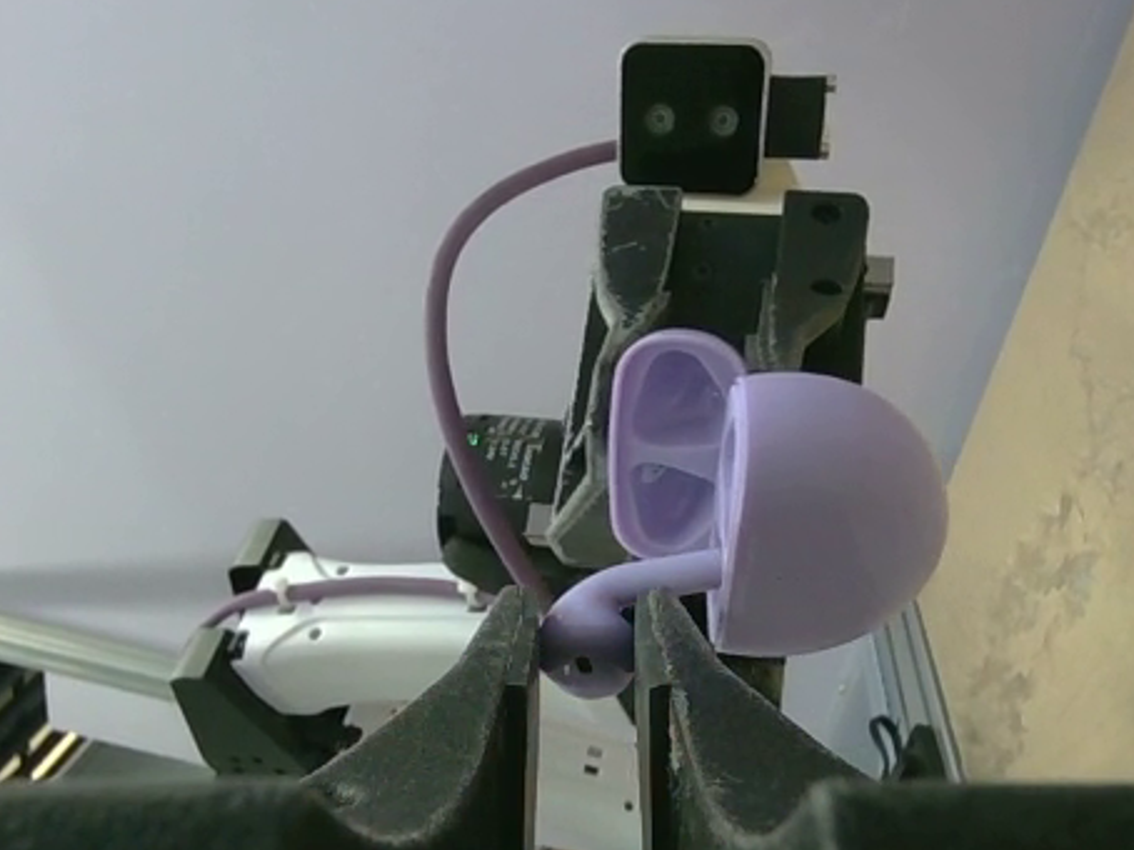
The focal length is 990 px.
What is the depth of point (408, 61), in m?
0.663
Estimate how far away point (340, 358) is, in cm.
77.4
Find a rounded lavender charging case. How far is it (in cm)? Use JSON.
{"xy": [778, 496], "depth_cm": 13.0}
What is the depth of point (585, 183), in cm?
68.9
